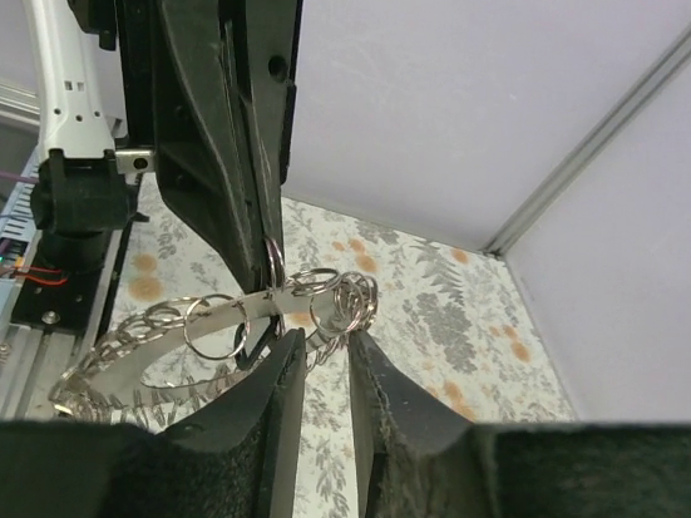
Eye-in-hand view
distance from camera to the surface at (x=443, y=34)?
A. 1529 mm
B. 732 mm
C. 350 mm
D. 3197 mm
B. 732 mm
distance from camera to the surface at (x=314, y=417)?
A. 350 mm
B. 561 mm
B. 561 mm
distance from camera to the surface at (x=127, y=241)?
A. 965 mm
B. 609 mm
B. 609 mm
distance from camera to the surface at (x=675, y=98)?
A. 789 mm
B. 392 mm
A. 789 mm
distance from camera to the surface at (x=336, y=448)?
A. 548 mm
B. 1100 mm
A. 548 mm
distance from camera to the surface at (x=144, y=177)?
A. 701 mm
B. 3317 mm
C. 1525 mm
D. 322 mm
A. 701 mm
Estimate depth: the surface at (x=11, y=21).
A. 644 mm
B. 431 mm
A. 644 mm
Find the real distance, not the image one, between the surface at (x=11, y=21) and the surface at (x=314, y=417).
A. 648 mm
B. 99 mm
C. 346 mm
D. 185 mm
A. 648 mm
